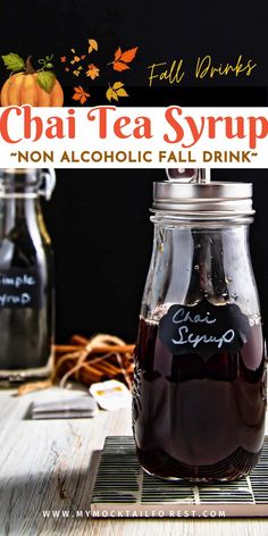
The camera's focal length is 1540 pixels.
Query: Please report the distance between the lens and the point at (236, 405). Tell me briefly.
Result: Close to 1088 mm.
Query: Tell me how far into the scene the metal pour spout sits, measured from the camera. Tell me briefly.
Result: The depth is 1167 mm.
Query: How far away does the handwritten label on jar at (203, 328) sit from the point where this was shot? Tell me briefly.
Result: About 1084 mm from the camera.
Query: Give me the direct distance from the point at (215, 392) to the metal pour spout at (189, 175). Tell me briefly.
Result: About 180 mm, straight-line.
